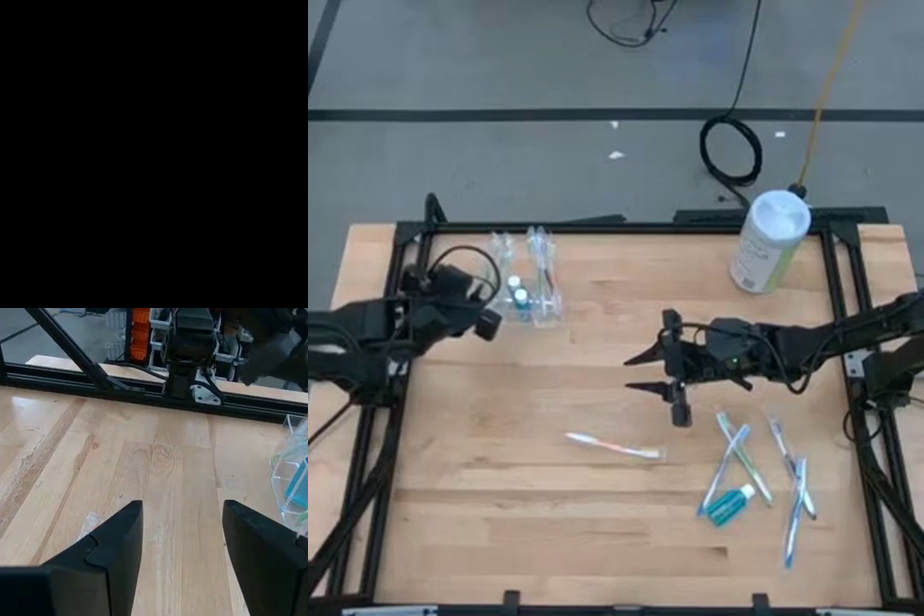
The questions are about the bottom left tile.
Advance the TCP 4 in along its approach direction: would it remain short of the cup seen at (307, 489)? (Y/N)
Y
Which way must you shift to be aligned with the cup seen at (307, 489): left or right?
Right
